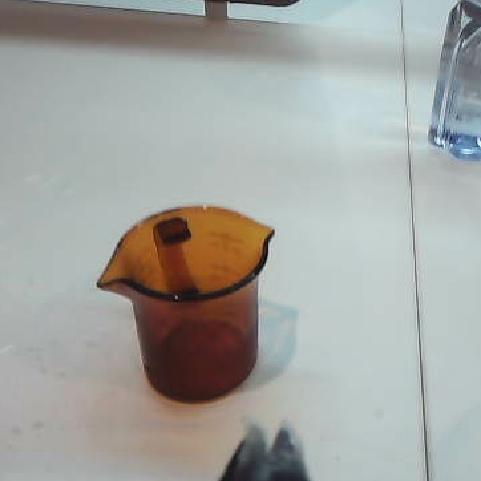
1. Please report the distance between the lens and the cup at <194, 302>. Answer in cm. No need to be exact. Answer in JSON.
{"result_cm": 22}
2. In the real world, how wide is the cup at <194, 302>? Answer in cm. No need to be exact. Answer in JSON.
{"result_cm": 6}
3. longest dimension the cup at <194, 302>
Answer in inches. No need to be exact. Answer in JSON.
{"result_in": 3}
